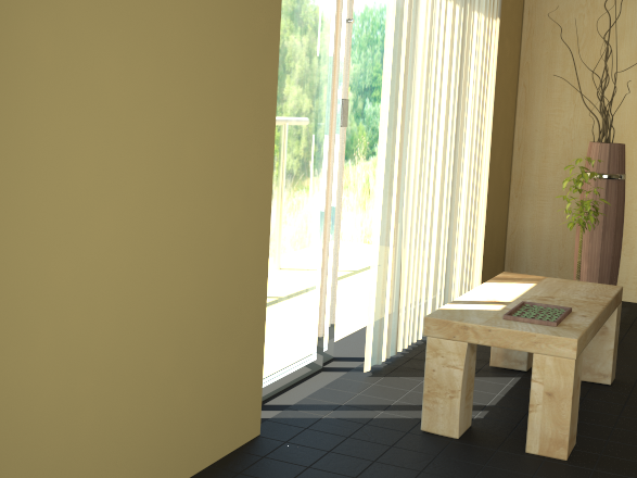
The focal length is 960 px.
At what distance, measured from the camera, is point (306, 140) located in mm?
3693

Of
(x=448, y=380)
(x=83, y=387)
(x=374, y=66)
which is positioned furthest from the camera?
(x=374, y=66)

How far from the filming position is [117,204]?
2.36 metres

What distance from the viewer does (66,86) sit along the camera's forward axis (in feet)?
7.01

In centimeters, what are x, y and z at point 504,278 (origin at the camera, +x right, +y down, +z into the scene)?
(79, 17, 411)

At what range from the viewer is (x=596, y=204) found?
16.3ft

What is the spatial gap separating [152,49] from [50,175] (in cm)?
48

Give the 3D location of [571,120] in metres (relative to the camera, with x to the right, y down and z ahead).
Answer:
(1.56, -0.73, 5.89)

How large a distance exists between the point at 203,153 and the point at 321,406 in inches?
49.0

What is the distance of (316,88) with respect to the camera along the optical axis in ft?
12.2

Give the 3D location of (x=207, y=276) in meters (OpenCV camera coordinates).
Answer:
(-0.32, 0.11, 2.79)

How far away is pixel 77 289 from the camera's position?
2258 mm

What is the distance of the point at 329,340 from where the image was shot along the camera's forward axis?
13.7 ft

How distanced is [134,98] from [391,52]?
1.68 metres

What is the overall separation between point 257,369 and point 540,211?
132 inches

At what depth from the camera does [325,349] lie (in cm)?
415

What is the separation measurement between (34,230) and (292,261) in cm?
168

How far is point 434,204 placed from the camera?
4.54m

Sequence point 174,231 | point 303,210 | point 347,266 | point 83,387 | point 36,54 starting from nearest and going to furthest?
point 36,54
point 83,387
point 174,231
point 303,210
point 347,266

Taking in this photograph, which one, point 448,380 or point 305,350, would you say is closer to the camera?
point 448,380

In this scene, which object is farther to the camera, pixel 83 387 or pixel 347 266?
pixel 347 266

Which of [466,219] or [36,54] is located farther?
[466,219]

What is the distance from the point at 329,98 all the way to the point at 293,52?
1.23 feet
